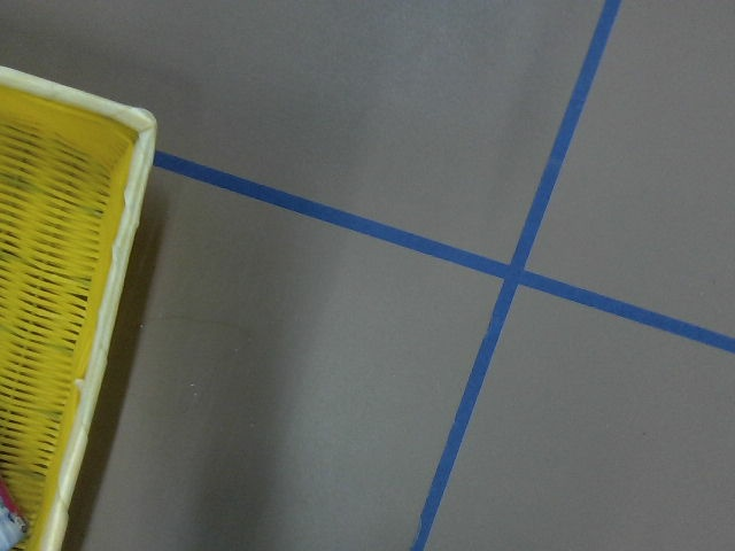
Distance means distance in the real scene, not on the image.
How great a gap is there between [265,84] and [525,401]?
0.917 ft

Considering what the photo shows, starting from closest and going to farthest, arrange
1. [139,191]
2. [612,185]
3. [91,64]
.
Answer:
[139,191] → [91,64] → [612,185]

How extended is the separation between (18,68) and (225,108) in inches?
5.11

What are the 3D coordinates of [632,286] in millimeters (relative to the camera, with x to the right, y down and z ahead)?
(187, 9, 374)

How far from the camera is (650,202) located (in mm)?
369

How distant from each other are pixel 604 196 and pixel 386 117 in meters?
0.160

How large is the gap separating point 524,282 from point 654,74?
168 mm

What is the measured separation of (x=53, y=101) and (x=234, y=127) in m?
0.107

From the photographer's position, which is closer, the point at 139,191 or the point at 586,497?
the point at 139,191

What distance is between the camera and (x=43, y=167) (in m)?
0.328

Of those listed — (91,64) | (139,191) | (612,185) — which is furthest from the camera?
(612,185)

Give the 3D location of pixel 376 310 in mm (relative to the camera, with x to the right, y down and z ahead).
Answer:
(6, 25, 361)

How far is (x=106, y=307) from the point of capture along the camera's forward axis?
0.899ft

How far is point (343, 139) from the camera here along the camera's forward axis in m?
0.349

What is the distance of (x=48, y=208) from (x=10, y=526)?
19.4 cm

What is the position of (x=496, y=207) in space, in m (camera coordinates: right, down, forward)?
(0.088, -0.045, 0.361)

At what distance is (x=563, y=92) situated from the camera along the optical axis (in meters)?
0.358

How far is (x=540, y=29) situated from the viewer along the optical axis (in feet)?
1.157

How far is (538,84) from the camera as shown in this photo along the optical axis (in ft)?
1.168

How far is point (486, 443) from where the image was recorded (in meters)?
0.377

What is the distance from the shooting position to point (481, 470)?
0.379 metres

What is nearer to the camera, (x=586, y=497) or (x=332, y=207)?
(x=332, y=207)

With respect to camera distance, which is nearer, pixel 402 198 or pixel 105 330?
pixel 105 330
